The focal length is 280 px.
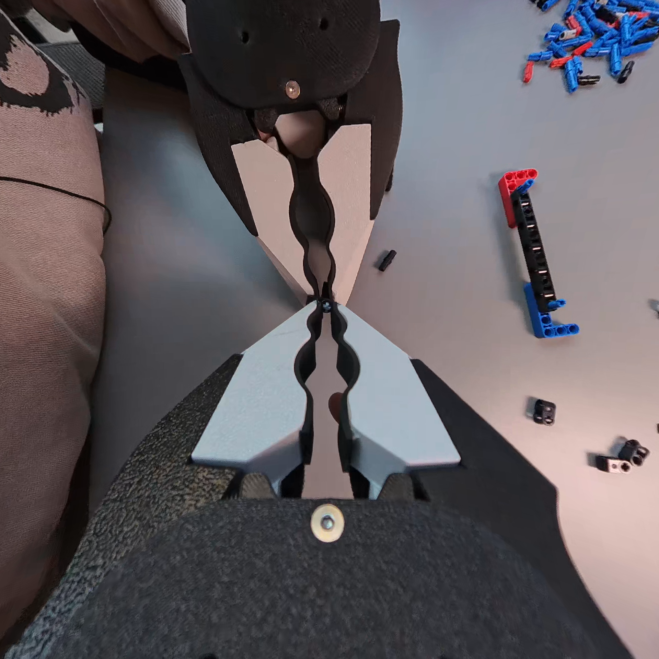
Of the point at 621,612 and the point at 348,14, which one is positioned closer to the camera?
the point at 348,14

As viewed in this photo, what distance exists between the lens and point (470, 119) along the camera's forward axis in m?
0.212

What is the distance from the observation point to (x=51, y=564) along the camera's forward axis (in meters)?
0.168

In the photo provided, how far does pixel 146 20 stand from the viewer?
17.7 cm

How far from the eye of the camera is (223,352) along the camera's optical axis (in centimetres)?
19.2

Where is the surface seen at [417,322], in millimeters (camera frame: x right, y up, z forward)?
(61, 5, 191)

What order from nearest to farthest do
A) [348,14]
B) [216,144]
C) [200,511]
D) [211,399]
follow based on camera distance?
[200,511] < [211,399] < [348,14] < [216,144]

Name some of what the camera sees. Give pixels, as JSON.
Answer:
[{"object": "small black pin", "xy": [325, 305]}]

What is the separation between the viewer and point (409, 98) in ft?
0.708

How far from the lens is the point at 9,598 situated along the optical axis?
0.474 ft

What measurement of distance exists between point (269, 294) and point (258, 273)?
0.018 metres

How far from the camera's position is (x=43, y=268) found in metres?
0.150

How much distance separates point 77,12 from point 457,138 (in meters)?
0.270

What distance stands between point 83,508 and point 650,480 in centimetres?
36.1

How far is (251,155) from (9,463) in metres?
0.184

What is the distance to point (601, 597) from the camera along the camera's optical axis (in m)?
0.163

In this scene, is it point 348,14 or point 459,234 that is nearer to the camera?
point 348,14

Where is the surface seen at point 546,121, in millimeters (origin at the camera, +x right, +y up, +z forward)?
(164, 157, 209)
